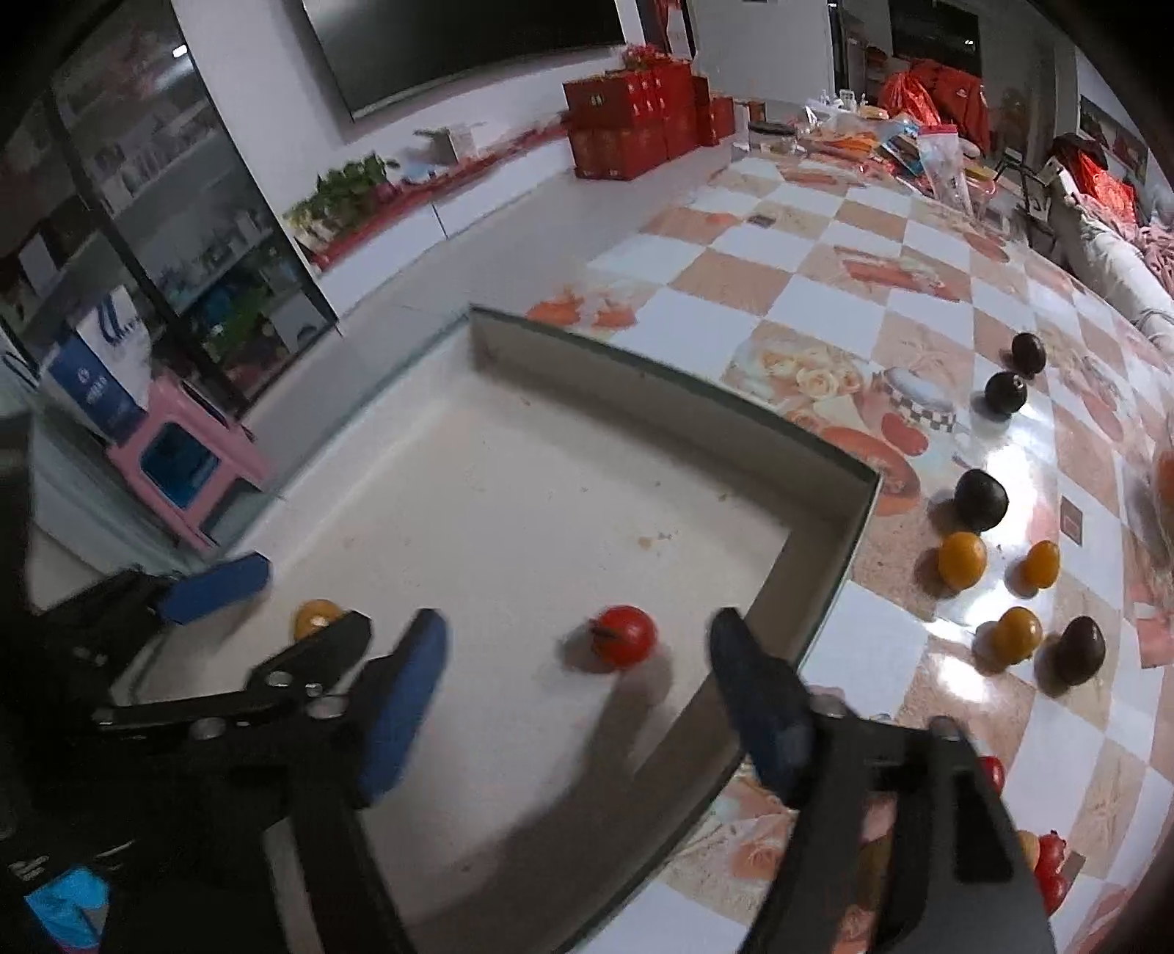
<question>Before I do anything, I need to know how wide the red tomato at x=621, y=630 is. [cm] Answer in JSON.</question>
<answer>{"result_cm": 1.9}</answer>
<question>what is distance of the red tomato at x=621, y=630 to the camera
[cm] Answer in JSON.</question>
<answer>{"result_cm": 12.8}</answer>
